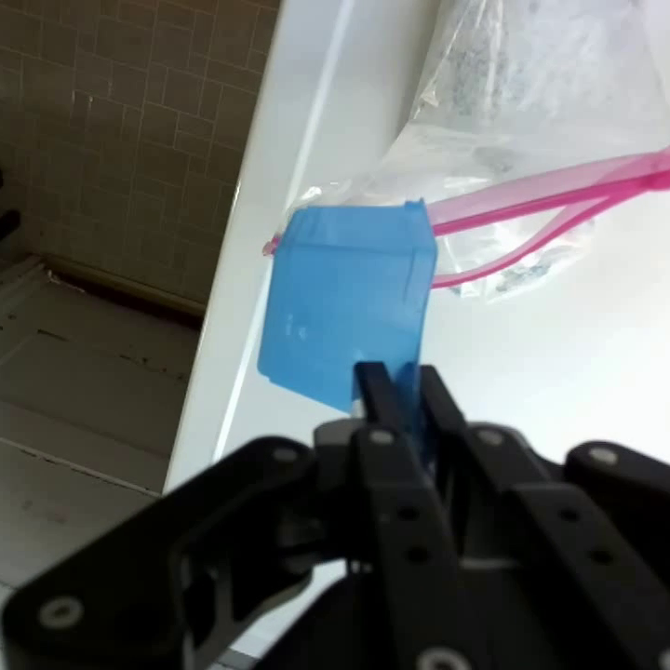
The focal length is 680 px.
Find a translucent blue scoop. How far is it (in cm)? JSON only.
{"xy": [348, 292], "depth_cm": 17.2}
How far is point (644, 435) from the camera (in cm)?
49.0
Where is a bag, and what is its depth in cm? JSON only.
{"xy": [533, 92], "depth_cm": 37.1}
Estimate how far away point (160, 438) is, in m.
1.255
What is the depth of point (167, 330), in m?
1.573
